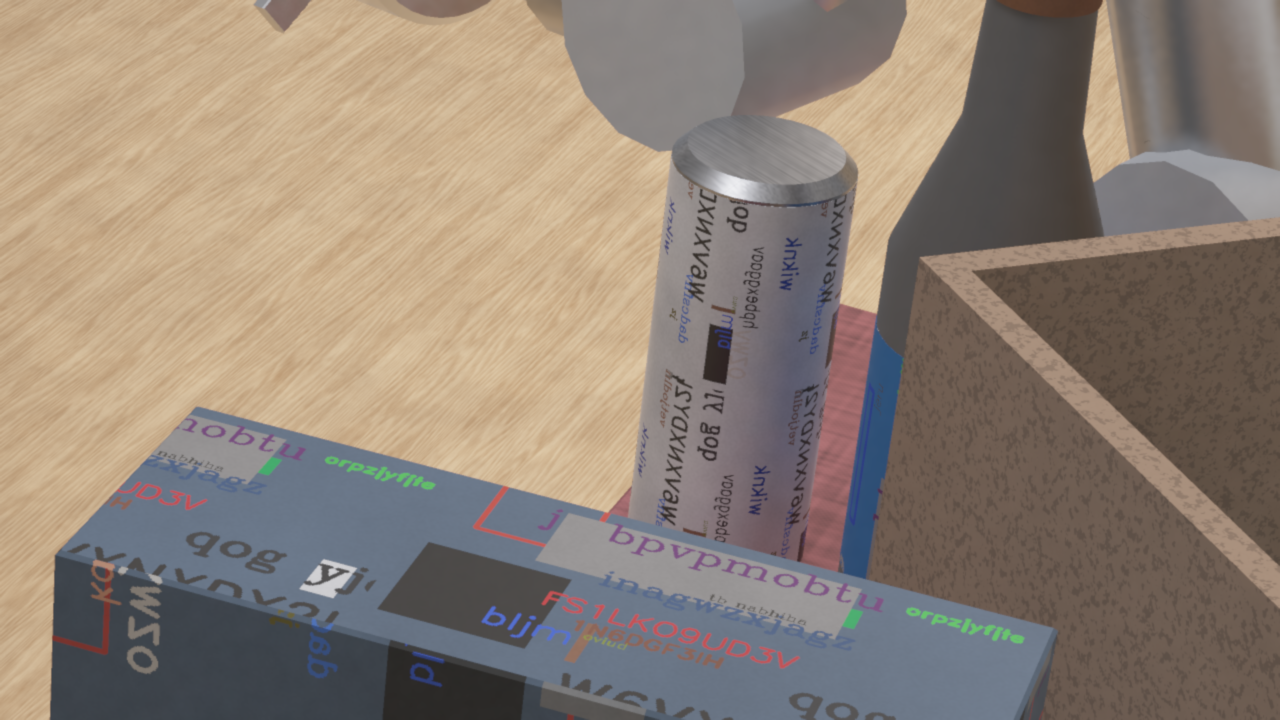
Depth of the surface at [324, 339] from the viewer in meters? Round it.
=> 2.4 m
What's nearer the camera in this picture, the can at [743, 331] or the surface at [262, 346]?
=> the can at [743, 331]
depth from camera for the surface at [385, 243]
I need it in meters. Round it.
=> 2.6 m
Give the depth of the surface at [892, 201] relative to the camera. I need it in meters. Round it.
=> 2.7 m
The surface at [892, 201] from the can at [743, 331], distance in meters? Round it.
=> 1.7 m
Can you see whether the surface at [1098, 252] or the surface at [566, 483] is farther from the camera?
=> the surface at [566, 483]
